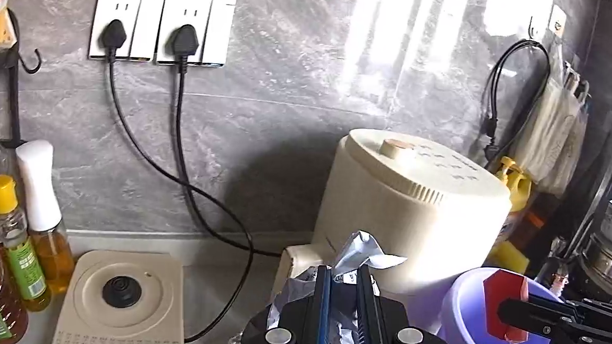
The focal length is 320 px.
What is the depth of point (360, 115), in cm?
47.0
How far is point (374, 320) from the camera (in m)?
0.087
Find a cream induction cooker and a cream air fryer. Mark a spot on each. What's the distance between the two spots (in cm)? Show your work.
Cream induction cooker: at (121, 318), depth ≈ 29.9 cm
Cream air fryer: at (435, 209), depth ≈ 28.6 cm
Difference across the image ≈ 37.3 cm
Depth difference = 29.9 - 28.6 = 1.3 cm
Total distance = √(difference across the image² + depth difference²) = √(37.3² + 1.3²) = 37.3 cm
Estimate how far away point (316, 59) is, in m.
0.399
